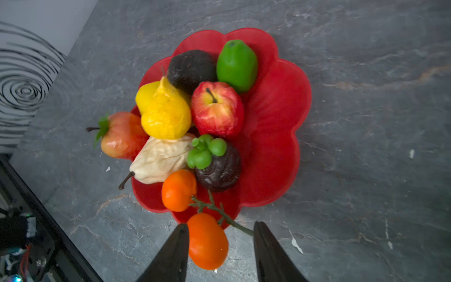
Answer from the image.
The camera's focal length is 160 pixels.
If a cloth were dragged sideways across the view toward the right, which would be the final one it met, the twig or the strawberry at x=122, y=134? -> the twig
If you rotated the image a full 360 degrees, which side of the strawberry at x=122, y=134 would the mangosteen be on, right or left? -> right
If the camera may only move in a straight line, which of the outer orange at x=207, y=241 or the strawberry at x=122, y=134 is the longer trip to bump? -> the strawberry
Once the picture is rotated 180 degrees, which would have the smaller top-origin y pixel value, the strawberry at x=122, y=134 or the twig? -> the twig
